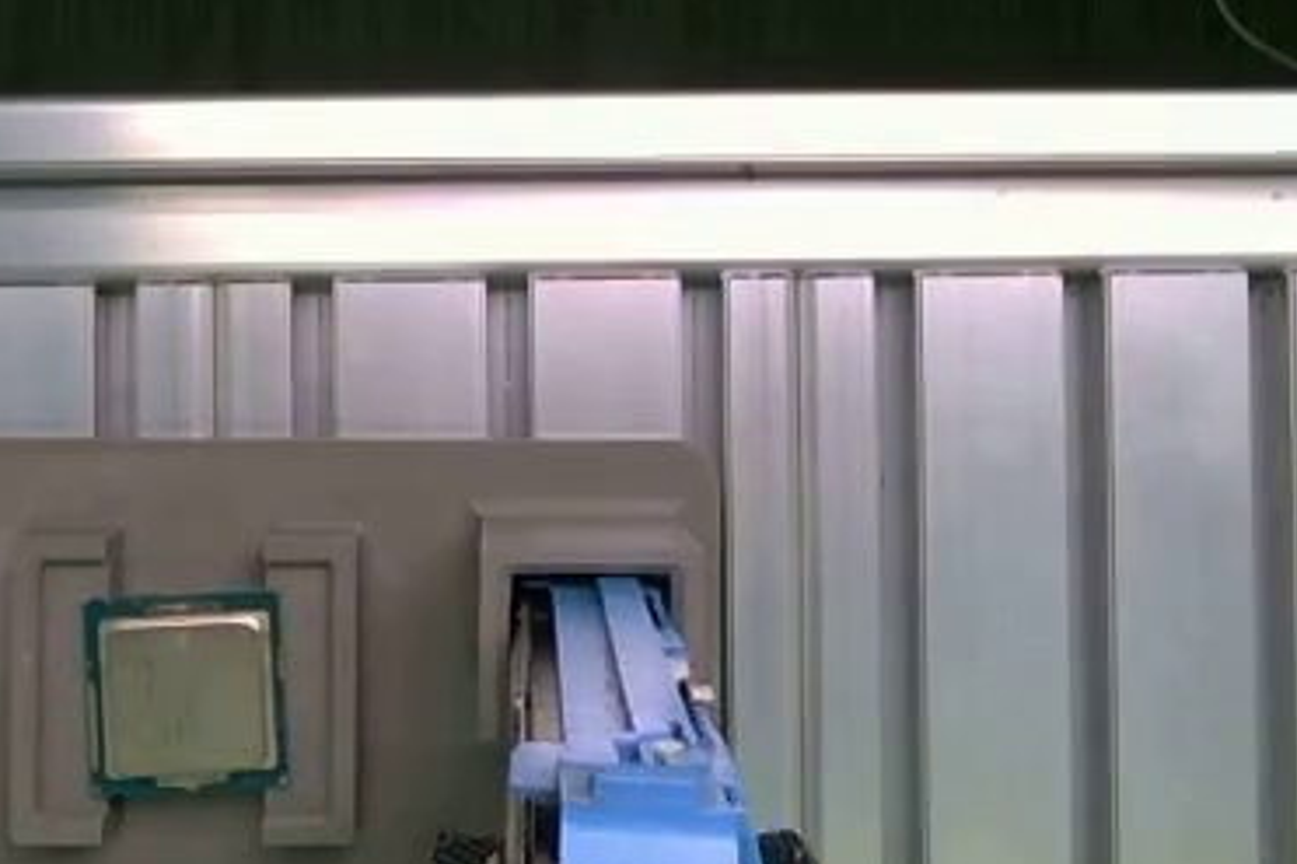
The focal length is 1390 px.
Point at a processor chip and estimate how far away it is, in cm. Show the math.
Pixel: (187, 697)
Endpoints: (180, 598), (190, 790)
Apparent size = sqrt((190 - 180)**2 + (790 - 598)**2) = 192 px
Real size ~ 3.6 cm
Distance from the camera = focal length * real size / apparent size = 1390 * 3.6 / 192 = 26.1 cm
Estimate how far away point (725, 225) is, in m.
0.29
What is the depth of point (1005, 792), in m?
0.28
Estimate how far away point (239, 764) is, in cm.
25.9
